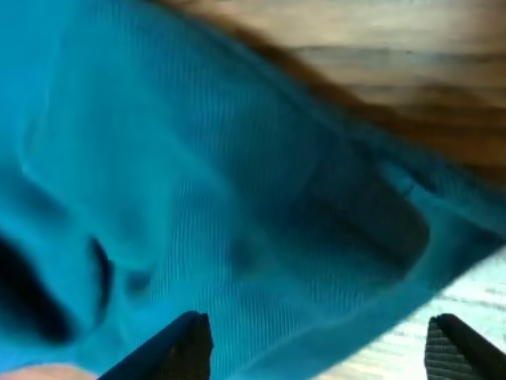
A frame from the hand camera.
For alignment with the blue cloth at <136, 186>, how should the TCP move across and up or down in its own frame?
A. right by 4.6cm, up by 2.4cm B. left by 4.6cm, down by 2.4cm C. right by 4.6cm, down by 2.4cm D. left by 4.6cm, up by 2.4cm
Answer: D
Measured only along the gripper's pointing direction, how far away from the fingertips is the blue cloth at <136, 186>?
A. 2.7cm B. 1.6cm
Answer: A
